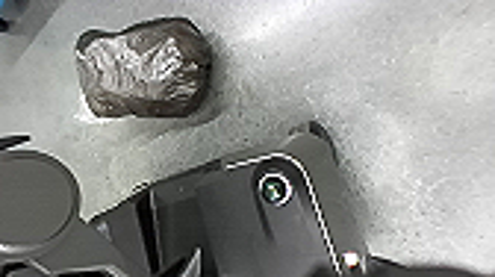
I'm about to grab the trash bag at [145, 63]. How wide is it, in centimeters?
23.1cm
How long is the trash bag at [145, 63] in reality, in centimeters?
33.1cm
From this vantage point, how far off is the trash bag at [145, 63], in centimeters?
64.7cm
